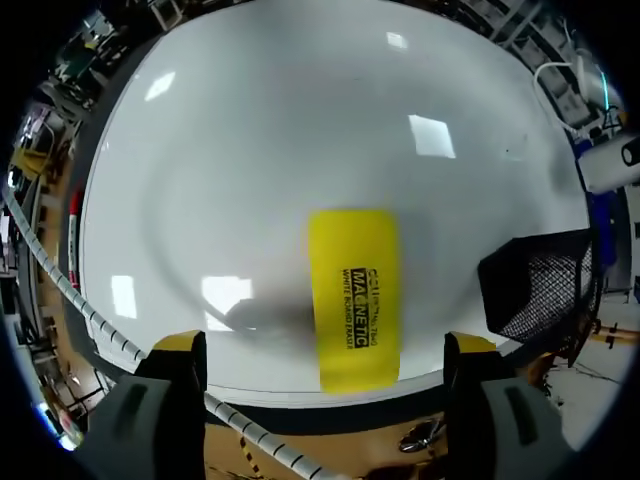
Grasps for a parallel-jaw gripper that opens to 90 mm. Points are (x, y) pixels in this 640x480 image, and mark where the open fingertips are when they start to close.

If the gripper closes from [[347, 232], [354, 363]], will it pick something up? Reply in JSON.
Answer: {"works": false, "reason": "too_narrow"}

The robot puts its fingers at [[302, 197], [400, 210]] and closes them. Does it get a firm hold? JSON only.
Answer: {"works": false, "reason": "slips"}

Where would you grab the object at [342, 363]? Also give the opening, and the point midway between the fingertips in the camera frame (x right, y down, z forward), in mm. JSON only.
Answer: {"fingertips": [[296, 307], [403, 295]], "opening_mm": 70, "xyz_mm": [17, 37, 129]}

